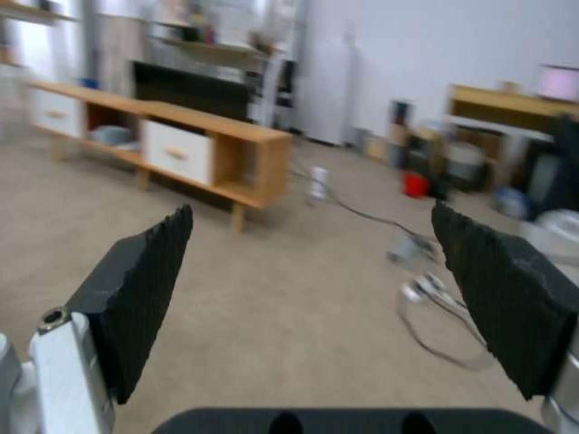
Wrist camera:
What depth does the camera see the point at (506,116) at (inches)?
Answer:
approximately 118.1 inches
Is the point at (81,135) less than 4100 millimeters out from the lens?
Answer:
yes
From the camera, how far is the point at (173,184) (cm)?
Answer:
approximately 200.1 centimeters
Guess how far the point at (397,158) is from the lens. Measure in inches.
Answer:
approximately 143.9 inches
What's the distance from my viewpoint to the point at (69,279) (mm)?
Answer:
approximately 1035 millimeters
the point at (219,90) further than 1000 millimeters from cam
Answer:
yes
